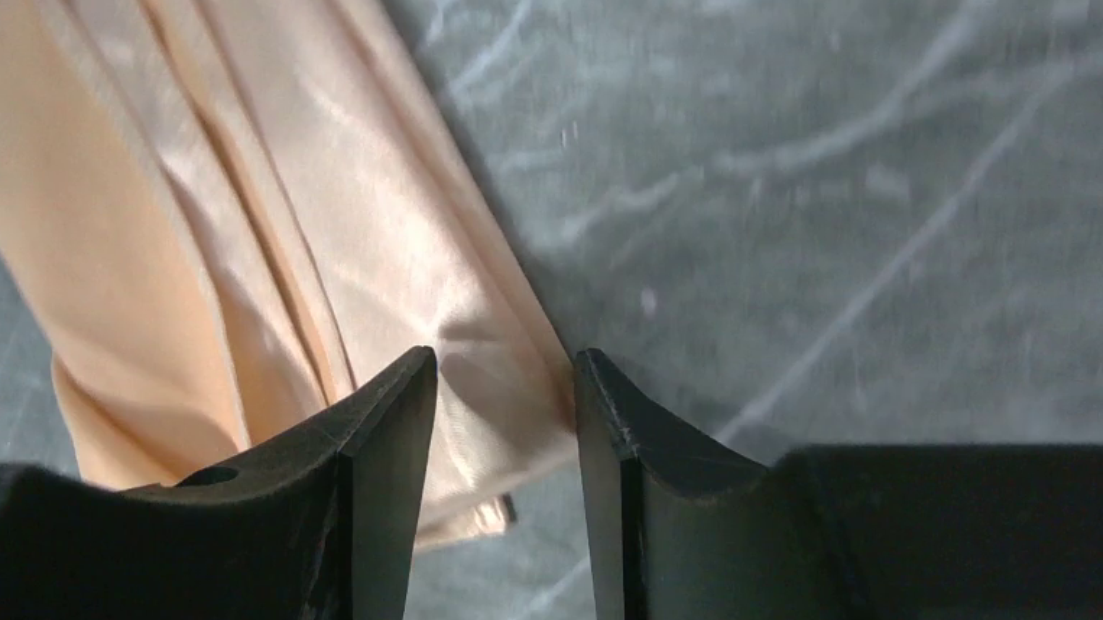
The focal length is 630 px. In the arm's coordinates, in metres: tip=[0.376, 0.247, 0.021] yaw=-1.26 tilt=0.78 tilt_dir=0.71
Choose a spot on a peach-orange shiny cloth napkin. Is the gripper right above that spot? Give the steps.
Peach-orange shiny cloth napkin: pixel (205, 159)
Going straight down, the gripper lands at: (515, 355)
Gap right in the picture ≈ -0.087 m
Gap up in the picture ≈ 0.048 m
Picture right, in the arm's axes = (cos(yaw), sin(yaw)) = (cos(-1.26), sin(-1.26)) = (0.306, -0.952)
Picture up, in the arm's axes = (-sin(yaw), cos(yaw)) = (0.952, 0.306)
Move = gap right * picture right + gap up * picture up = -0.087 * (0.306, -0.952) + 0.048 * (0.952, 0.306) = (0.019, 0.098) m
Goal = tip + move = (0.376, 0.247) + (0.019, 0.098) = (0.395, 0.345) m
Length of the move = sqrt(0.019^2 + 0.098^2) = 0.100 m
Lined up (within 0.02 m)? 0.100 >= 0.02, so no
